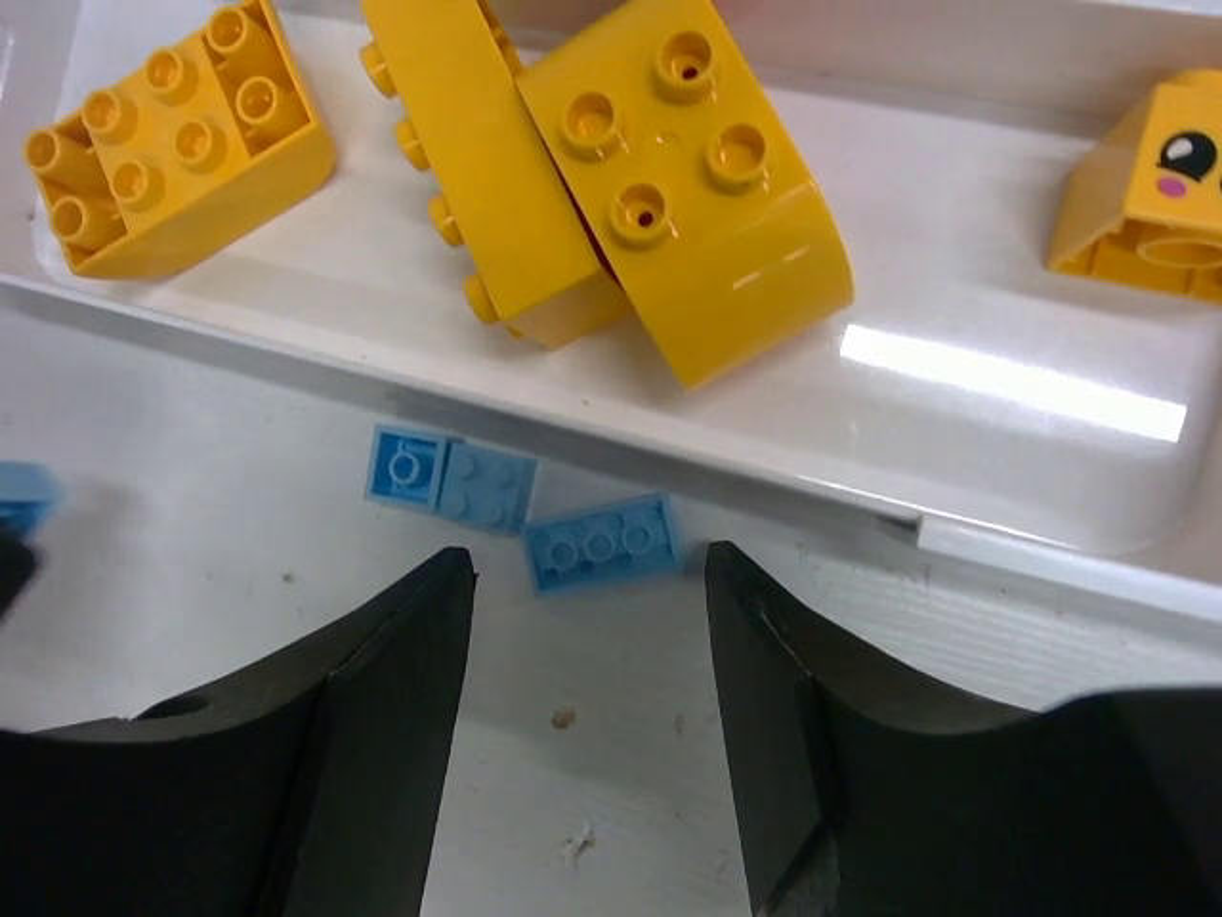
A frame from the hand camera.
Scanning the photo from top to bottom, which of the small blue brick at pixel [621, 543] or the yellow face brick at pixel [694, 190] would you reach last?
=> the small blue brick
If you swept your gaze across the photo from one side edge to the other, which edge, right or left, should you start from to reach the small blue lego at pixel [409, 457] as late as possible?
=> right
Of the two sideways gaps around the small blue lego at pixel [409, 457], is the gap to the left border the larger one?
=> no
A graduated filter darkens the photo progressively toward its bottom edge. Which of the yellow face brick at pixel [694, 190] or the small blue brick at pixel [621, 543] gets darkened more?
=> the small blue brick
